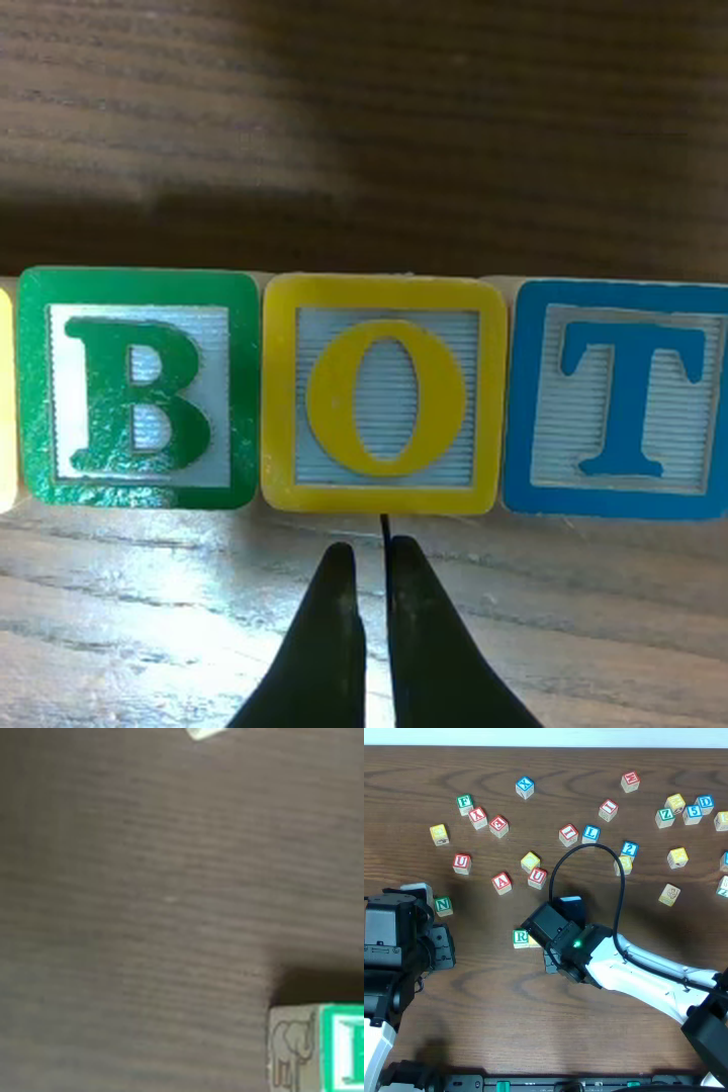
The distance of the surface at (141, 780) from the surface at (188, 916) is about 47 millimeters.
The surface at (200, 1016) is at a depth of 265 millimeters.
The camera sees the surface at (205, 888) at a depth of 272 millimeters.
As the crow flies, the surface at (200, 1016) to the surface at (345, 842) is 80 millimeters.
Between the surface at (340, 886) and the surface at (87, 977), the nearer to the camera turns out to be the surface at (87, 977).
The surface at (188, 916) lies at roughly 268 millimeters from the camera.
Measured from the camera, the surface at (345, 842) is 295 millimeters away.
